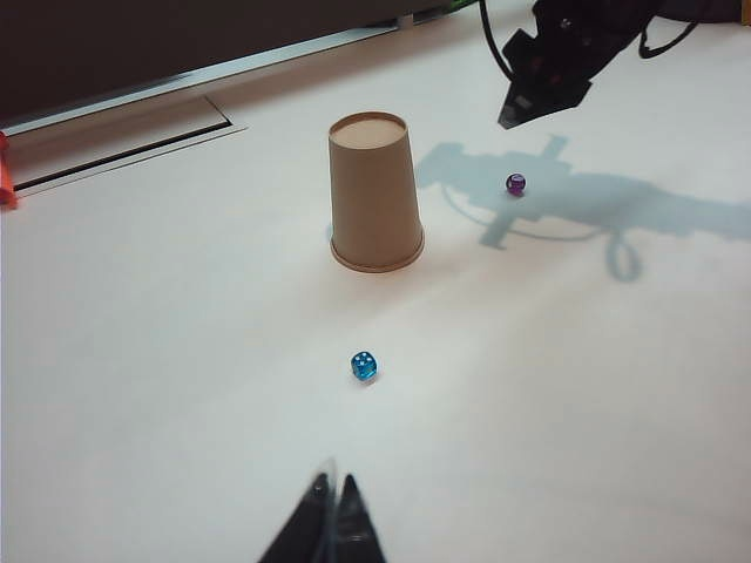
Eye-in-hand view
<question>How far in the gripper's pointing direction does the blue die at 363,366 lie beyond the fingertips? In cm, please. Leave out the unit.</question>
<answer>18.3</answer>
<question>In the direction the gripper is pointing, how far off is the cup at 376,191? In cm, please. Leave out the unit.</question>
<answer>27.0</answer>
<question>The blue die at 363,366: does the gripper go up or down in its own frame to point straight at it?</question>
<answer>down</answer>
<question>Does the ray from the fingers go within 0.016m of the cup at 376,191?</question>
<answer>nope</answer>
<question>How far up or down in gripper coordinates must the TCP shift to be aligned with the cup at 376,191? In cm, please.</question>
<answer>3.7 down</answer>
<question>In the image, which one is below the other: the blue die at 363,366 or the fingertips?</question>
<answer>the fingertips</answer>
